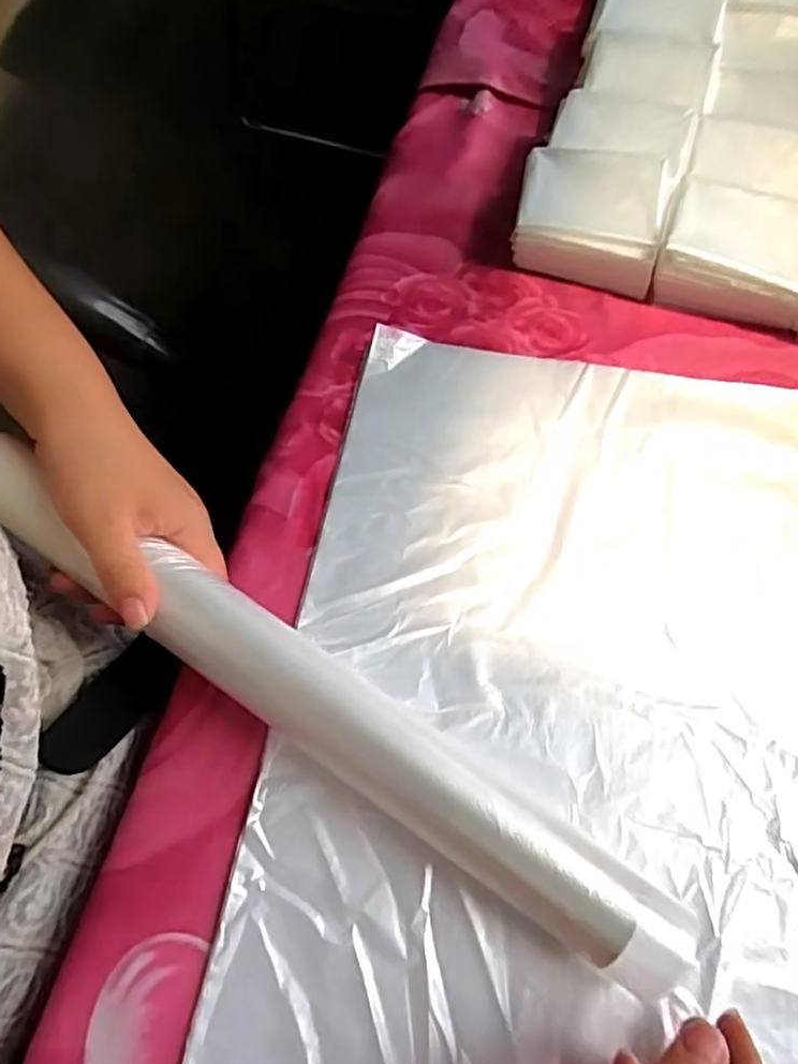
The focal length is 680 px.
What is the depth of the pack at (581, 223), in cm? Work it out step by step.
Edge pixels: (518, 207), (661, 233)
Real span ≈ 9.4 cm
Apparent span = √((661 − 518)² + (233 − 207)²) = 145 px
Distance = focal length × real span ÷ apparent span = 680 × 9.4 ÷ 145 = 44.1 cm
